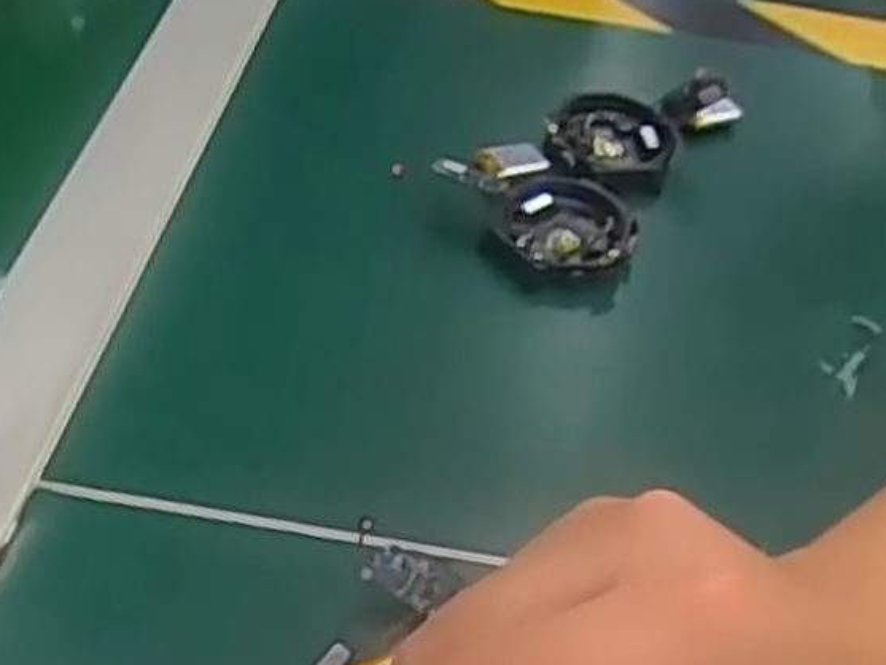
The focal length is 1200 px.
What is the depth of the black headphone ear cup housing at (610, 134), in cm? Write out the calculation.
Endpoints: (544, 137), (677, 137)
Physical size ≈ 5.3 cm
Apparent size = 677 − 544 = 133 px
Distance from the camera = focal length × physical size / apparent size = 1200 × 5.3 / 133 = 47.8 cm
